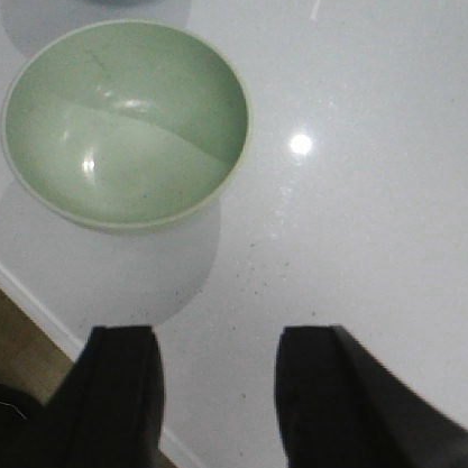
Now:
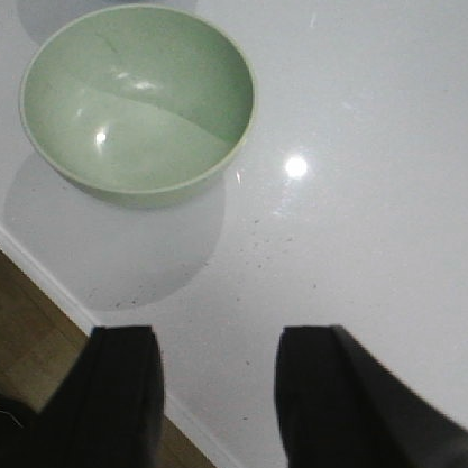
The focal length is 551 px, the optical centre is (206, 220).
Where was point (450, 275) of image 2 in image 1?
[454, 299]
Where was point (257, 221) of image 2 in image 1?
[253, 244]
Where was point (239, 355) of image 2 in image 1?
[235, 388]
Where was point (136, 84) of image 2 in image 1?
[126, 101]
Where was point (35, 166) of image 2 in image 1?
[22, 188]
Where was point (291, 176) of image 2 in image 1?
[288, 195]
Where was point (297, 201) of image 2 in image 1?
[295, 222]
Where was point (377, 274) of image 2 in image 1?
[378, 299]
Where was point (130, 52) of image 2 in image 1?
[119, 68]
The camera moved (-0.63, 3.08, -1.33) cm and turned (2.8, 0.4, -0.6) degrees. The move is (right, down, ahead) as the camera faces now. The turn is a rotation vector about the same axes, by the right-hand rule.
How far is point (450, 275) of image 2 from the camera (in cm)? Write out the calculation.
Same point in image 1: (454, 299)
Lens distortion: small
Corrected for the turn = (454, 299) rotated by (-2.8, -0.4, 0.6) degrees = (450, 329)
Shift in y = 329 - 275 = 54 px
Pixels from centre = 329 - 220 = 109 px
Depth = (focal length · move down - pixels from centre · move ahead) / shift = (551 · 3.08 - 109 · (-1.33)) / 54 = (1697.08 - (-144.97)) / 54 = 1842.05 / 54 = 34.1 cm
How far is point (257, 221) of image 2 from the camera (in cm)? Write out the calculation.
Same point in image 1: (253, 244)
Lens distortion: small
Corrected for the turn = (253, 244) rotated by (-2.8, -0.4, 0.6) degrees = (249, 272)
Shift in y = 272 - 221 = 51 px
Pixels from centre = 272 - 220 = 52 px
Depth = (focal length · move down - pixels from centre · move ahead) / shift = (551 · 3.08 - 52 · (-1.33)) / 51 = (1697.08 - (-69.16)) / 51 = 1766.24 / 51 = 34.6 cm
